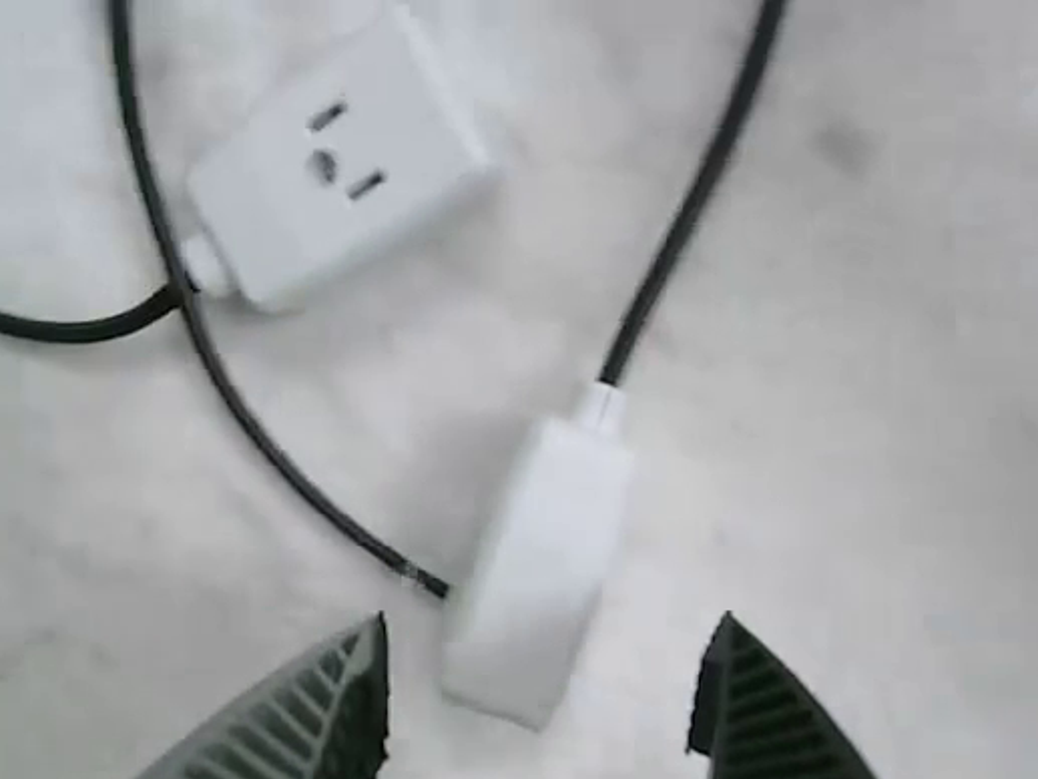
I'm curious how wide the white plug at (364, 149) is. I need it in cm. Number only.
2.6
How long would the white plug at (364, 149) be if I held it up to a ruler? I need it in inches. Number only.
1.9
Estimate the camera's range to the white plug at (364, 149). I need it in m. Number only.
0.126
